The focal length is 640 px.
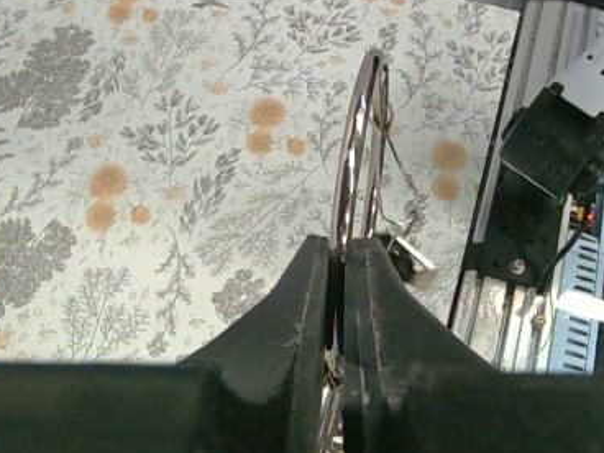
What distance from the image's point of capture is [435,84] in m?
0.716

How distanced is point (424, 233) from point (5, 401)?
614 mm

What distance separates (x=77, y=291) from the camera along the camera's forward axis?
24.40 inches

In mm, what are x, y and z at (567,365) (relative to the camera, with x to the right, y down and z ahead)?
(238, 124, 567)

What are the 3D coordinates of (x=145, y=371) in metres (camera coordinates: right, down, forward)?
(-0.008, 0.008, 0.035)

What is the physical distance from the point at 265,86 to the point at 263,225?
0.177 meters

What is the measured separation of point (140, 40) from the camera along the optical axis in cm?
75.9

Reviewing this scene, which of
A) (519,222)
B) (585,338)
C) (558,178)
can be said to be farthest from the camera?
(519,222)

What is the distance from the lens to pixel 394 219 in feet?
2.105

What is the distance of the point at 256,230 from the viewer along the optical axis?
641mm

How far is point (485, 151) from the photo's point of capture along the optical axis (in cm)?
67.3

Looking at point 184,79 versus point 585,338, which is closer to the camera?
point 585,338

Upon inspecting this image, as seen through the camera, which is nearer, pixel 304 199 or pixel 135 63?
pixel 304 199

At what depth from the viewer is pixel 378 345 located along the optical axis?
0.275 feet

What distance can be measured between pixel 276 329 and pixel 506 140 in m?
0.487

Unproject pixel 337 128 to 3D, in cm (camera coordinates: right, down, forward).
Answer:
(3.9, -10.7, 69.2)

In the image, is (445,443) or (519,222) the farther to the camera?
(519,222)

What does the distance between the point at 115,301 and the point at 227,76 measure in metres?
0.281

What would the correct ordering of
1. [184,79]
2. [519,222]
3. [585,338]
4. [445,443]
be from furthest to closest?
[184,79]
[519,222]
[585,338]
[445,443]

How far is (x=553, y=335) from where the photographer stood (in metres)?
0.580

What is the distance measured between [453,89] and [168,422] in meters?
0.721

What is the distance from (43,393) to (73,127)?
0.720 meters

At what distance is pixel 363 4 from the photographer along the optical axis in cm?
77.6
